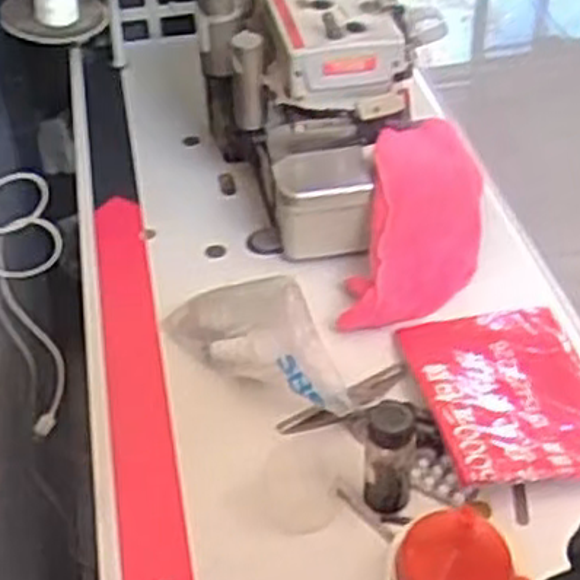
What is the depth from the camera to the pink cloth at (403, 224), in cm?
110.9
